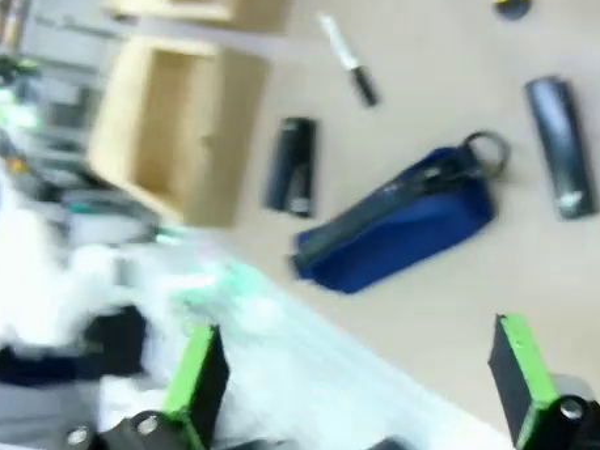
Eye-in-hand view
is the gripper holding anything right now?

no, there's nothing between its fingers.

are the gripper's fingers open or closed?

they're open, spread well apart.

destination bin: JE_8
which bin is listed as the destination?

the destination bin is JE_8.

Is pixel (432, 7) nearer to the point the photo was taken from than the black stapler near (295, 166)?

Yes.

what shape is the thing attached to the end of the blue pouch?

a round loop

